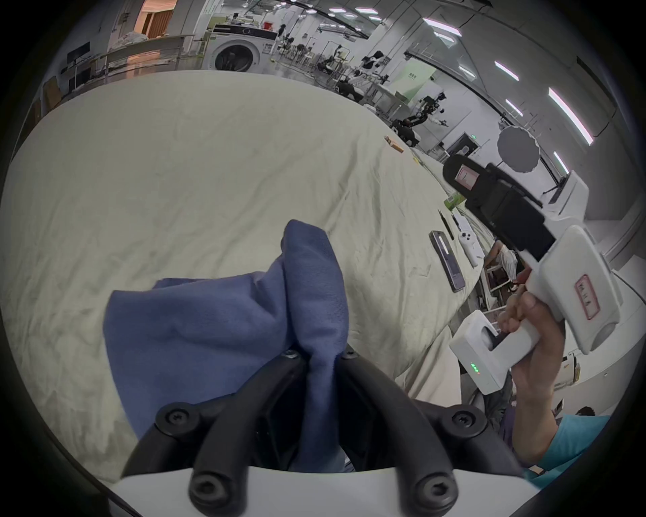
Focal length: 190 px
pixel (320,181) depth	33 centimeters
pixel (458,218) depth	66 centimeters
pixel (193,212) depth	19 centimeters
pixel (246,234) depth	22 centimeters
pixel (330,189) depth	33 centimeters
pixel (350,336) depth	22 centimeters
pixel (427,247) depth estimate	41 centimeters
